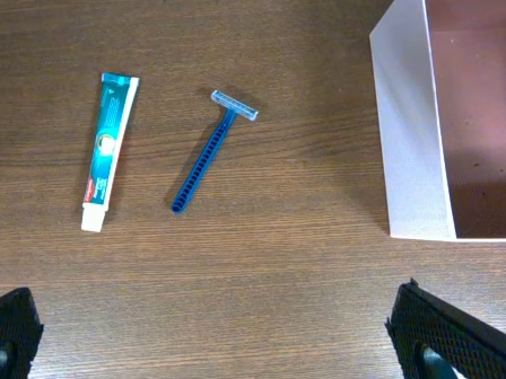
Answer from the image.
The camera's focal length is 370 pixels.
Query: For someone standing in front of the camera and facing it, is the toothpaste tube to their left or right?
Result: Right.
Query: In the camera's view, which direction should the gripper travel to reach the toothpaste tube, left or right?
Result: Left.
